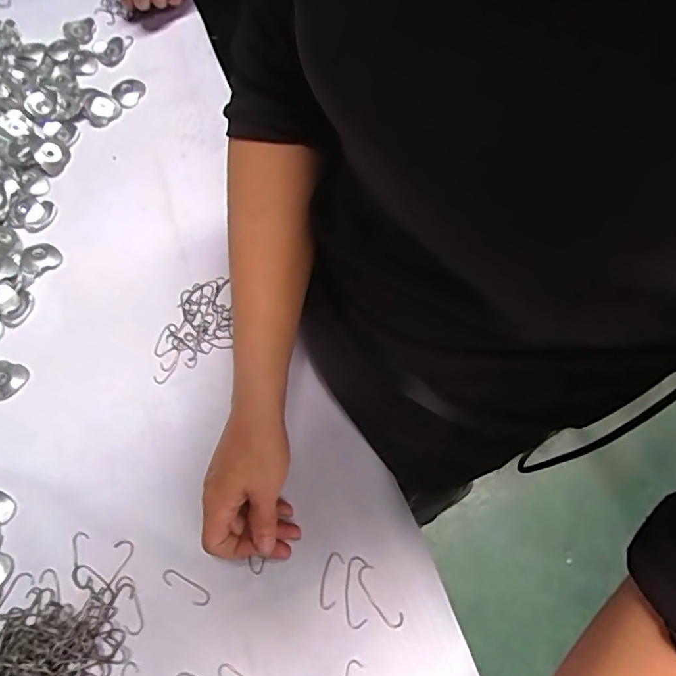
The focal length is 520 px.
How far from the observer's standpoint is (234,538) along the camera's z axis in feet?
1.219

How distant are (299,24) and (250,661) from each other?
0.404m

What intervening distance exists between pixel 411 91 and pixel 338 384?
0.790ft

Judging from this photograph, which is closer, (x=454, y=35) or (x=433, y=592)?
(x=454, y=35)

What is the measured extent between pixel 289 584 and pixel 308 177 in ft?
0.989

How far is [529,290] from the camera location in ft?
0.712

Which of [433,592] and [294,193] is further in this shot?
[433,592]

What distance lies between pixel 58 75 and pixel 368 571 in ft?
2.057

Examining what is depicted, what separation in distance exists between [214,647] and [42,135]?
1.780 feet

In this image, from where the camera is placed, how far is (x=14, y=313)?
0.479 meters

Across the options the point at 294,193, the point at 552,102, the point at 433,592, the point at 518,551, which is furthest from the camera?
the point at 518,551

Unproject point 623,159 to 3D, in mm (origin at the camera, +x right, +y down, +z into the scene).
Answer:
(99, -62, 186)

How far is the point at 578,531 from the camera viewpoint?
1163 mm

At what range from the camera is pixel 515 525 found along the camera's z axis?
3.745ft

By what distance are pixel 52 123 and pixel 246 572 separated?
0.513 metres

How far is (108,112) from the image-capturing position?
585 millimetres

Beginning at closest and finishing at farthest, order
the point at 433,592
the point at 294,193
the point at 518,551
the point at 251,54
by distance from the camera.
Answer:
the point at 251,54, the point at 294,193, the point at 433,592, the point at 518,551

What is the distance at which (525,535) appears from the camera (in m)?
1.142

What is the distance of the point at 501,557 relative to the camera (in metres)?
1.117

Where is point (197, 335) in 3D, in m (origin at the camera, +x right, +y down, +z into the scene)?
(-0.130, -0.002, 0.473)

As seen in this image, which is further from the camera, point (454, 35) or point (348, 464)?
point (348, 464)

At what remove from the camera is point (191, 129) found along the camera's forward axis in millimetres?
572

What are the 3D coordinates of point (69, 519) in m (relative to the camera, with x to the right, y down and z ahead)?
(-0.216, 0.147, 0.404)
